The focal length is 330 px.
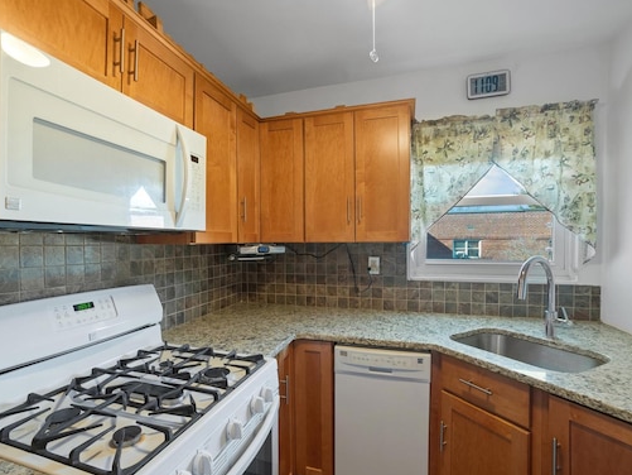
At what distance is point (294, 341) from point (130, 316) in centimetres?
78

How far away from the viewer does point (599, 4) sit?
1624 millimetres

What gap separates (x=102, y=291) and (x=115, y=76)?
0.77 meters

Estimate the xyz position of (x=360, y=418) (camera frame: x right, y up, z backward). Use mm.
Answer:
(213, -890, -1623)

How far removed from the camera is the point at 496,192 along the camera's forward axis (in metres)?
2.15

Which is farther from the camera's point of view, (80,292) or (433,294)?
(433,294)

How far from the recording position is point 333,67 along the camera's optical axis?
2.09 m

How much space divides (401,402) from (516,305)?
3.15 ft

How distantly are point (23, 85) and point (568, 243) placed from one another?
249 centimetres

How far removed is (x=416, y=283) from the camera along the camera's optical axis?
2.16m

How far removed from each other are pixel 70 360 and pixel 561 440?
1.63 m

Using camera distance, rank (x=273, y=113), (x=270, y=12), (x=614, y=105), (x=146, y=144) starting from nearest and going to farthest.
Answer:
(x=146, y=144) < (x=270, y=12) < (x=614, y=105) < (x=273, y=113)

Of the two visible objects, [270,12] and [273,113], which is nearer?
[270,12]

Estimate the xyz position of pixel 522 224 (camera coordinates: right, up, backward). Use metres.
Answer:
(1.24, 0.07, -2.11)

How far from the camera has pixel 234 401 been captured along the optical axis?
0.95 meters

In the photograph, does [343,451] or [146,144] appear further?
[343,451]

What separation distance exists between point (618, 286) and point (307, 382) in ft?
5.40

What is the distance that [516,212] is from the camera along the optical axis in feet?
6.95

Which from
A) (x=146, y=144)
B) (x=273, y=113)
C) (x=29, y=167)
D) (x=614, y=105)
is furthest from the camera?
(x=273, y=113)

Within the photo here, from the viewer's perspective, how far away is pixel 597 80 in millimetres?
1952

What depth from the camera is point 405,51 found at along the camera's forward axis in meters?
1.95

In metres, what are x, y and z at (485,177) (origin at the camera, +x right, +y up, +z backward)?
(1.05, 0.37, -2.17)

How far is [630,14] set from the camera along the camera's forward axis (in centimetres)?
170
